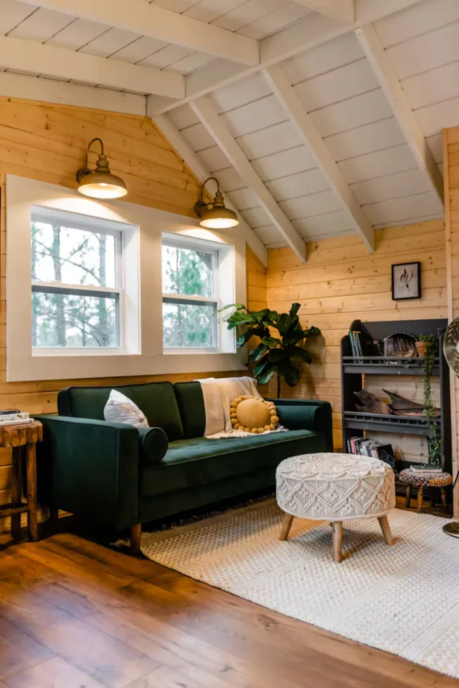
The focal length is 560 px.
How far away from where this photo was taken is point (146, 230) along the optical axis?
4.19 m

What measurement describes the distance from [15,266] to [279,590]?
93.4 inches

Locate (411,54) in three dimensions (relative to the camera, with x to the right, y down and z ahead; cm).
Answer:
(104, -166, 321)

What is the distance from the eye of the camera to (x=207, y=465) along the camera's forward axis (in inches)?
127

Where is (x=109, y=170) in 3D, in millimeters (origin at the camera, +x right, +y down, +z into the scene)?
(-819, -1189, 3850)

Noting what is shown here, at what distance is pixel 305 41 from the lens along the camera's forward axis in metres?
3.19

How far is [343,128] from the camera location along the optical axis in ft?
12.6

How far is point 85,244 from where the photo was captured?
13.1 ft

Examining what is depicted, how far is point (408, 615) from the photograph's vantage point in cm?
221

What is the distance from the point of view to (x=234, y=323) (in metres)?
4.69

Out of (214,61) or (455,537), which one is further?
(214,61)

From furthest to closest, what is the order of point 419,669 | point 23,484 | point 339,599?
point 23,484
point 339,599
point 419,669

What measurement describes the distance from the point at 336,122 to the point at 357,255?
1164 mm

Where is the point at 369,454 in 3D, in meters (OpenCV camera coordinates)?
(1.03, 0.82, 4.16)

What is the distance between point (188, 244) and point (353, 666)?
3.53 meters

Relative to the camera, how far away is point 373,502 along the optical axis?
2773mm

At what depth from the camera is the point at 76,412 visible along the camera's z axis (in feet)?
11.1

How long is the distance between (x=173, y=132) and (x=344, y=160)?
4.45ft

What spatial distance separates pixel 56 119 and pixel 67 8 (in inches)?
44.2

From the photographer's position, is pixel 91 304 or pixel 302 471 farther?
pixel 91 304

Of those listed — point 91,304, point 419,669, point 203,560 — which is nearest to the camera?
point 419,669

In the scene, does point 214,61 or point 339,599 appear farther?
point 214,61

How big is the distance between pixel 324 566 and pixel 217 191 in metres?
3.07
